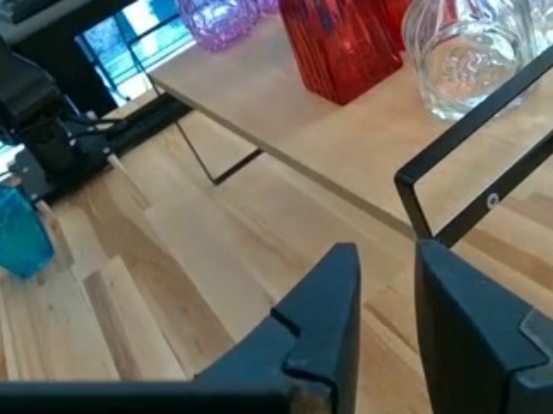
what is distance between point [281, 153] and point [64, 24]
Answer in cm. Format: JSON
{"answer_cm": 91.6}
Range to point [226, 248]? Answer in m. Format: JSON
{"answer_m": 0.538}
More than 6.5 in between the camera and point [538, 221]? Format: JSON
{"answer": true}
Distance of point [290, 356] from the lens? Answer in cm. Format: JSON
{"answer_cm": 6.4}
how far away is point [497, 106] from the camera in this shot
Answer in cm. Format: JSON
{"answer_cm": 22.1}
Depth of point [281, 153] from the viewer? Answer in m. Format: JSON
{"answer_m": 0.334}
